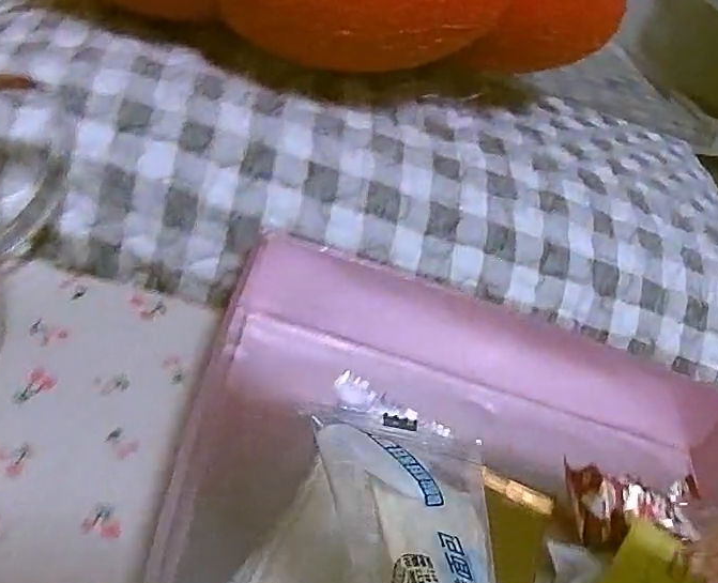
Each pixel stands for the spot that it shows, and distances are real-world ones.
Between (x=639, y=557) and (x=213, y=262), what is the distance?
220 mm

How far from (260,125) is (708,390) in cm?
25.1

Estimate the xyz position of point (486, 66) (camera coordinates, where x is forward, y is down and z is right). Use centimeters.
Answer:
(42.3, -12.5, 6.7)

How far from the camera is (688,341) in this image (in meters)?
0.40

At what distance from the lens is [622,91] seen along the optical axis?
0.63m

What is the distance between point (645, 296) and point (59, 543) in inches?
12.09

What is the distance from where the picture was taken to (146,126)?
34.4 cm

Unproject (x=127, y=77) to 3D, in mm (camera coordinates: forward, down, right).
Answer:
(352, -102, -107)

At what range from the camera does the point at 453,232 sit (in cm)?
37.8

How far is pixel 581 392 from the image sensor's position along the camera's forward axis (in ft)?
1.22

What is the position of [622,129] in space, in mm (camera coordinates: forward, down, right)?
(545, -122, 184)

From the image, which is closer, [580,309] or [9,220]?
[9,220]

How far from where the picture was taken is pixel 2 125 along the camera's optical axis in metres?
0.32

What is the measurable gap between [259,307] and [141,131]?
3.81 inches

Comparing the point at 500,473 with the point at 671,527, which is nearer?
the point at 671,527

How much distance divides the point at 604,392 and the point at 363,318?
0.12 m

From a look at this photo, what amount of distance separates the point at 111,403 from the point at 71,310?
0.05 meters

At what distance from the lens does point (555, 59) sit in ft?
1.40

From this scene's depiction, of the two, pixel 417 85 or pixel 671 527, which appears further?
pixel 417 85

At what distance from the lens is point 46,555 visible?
0.24 metres

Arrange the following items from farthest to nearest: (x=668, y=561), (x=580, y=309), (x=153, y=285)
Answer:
(x=580, y=309)
(x=153, y=285)
(x=668, y=561)

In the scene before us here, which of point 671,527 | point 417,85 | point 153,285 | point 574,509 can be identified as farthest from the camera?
point 417,85

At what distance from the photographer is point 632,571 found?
10.09 inches
